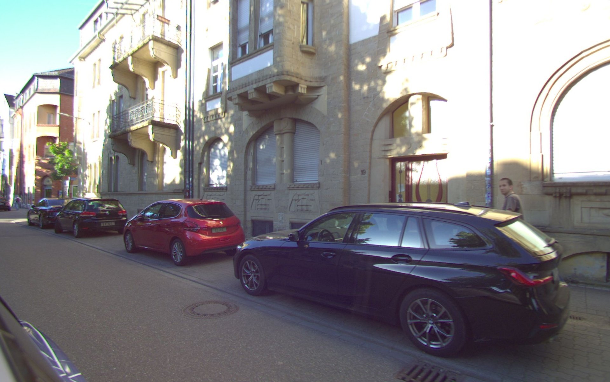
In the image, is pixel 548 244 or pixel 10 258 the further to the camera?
pixel 10 258

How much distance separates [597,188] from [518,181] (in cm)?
134

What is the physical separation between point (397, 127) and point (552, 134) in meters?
3.38

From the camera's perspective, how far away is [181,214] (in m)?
7.25

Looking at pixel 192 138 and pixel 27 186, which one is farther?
pixel 27 186

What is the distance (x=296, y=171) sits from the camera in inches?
379

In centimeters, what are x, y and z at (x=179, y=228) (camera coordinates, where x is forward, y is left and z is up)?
(710, 271, -83)

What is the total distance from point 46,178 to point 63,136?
505cm

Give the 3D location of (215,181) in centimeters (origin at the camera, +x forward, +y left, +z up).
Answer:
(1300, 349, 32)

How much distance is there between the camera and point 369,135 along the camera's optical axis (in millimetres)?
8008

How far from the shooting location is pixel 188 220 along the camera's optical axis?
7.09m

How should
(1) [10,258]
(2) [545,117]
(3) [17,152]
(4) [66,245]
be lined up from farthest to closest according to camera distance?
(3) [17,152] → (4) [66,245] → (1) [10,258] → (2) [545,117]

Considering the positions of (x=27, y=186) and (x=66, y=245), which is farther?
(x=27, y=186)

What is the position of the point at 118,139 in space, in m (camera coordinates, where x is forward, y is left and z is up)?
(16.27, 9.33, 2.50)

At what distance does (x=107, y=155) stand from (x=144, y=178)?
5094 mm

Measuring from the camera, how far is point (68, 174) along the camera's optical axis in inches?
1278

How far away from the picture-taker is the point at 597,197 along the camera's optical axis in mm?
5202

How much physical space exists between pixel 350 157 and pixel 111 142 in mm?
13597

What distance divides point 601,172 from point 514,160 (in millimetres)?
1261

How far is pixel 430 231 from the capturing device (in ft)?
11.0

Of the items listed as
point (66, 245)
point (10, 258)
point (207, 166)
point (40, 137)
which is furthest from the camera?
point (40, 137)

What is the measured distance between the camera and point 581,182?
17.3ft

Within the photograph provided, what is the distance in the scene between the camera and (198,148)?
13356 mm
